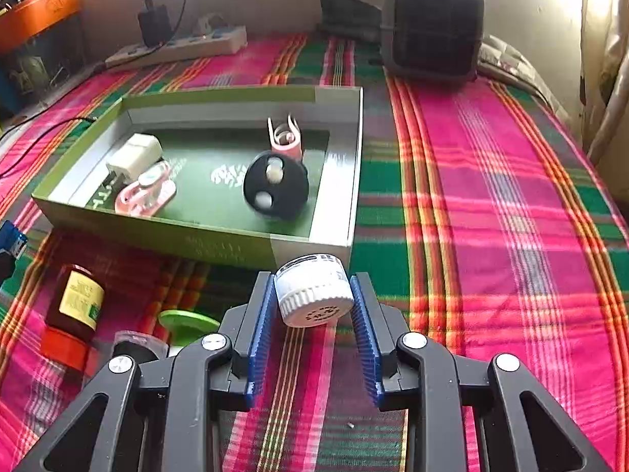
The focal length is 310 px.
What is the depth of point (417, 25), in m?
0.288
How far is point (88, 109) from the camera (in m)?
0.349
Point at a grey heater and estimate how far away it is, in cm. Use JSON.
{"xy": [434, 25], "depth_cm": 28.2}
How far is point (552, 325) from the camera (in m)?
0.132
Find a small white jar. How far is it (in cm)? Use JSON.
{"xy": [313, 291], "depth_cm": 10.5}
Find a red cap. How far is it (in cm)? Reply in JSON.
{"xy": [64, 348], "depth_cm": 11.3}
